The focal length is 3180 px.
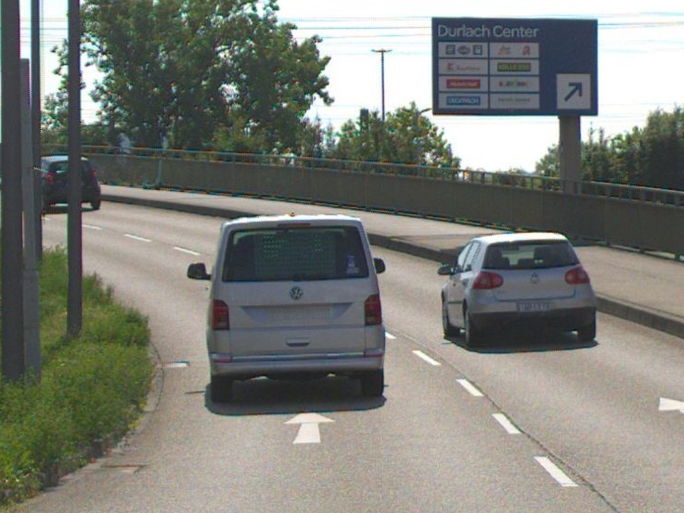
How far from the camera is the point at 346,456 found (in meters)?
21.9

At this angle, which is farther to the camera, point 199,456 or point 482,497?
point 199,456

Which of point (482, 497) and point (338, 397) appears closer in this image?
point (482, 497)

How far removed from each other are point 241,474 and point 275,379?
1234 centimetres

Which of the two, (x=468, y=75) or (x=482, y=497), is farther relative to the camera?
(x=468, y=75)

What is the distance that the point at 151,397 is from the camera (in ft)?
95.5

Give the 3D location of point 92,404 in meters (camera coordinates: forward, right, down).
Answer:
(23.36, -1.83, 1.08)

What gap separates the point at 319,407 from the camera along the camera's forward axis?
27.8 m

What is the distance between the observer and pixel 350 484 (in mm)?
19216

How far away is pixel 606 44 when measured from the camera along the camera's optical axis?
66.2 m

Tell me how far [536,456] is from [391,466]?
1.21 metres

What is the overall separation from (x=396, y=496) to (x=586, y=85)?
48.3 m

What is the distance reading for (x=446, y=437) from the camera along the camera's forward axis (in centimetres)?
2375

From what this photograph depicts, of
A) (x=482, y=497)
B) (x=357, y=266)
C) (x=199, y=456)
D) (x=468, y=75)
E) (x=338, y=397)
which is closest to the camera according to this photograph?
(x=482, y=497)

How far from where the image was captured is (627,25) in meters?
66.2

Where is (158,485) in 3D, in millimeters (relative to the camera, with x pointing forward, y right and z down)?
(19402, -1120, 1388)

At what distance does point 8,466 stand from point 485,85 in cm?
4633

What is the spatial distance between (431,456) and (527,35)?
4456 cm

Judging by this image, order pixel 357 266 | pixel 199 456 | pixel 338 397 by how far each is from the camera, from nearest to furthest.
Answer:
1. pixel 199 456
2. pixel 338 397
3. pixel 357 266

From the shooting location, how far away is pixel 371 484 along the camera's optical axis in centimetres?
1923

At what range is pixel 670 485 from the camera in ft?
61.6

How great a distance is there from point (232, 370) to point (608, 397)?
7.42m

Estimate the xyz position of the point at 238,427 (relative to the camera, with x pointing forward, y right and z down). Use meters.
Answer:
(25.49, -0.82, 1.36)
